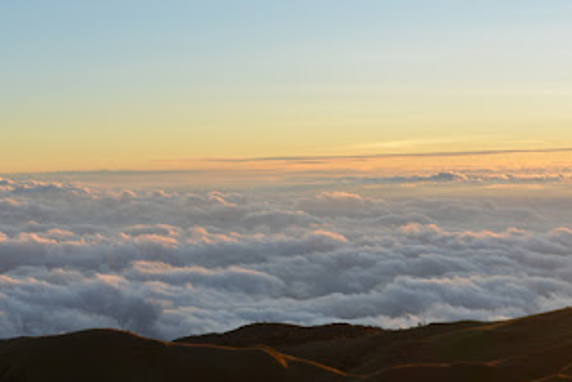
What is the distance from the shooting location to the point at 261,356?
71236 mm

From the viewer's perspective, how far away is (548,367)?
59.5 m

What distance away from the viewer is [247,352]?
72448mm

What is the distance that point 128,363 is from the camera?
2853 inches

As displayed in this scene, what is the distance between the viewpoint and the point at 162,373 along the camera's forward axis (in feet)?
233

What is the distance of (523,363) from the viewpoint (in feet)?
197

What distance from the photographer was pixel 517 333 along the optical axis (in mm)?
78530

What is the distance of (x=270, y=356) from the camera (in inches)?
2818
